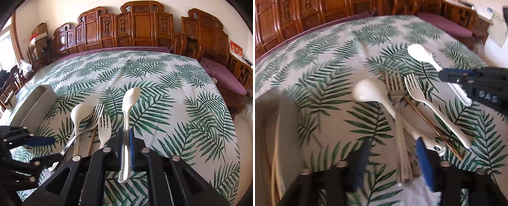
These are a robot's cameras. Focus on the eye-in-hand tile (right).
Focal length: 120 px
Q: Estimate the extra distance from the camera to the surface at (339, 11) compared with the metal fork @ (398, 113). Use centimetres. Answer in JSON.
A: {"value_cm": 68.4}
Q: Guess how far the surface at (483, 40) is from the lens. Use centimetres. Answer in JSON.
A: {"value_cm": 106.1}
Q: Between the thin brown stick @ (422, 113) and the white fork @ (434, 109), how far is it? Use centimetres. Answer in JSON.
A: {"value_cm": 2.2}
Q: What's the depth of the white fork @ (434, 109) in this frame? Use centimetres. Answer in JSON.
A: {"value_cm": 17.9}
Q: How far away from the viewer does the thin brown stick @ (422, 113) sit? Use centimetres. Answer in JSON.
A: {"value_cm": 17.8}
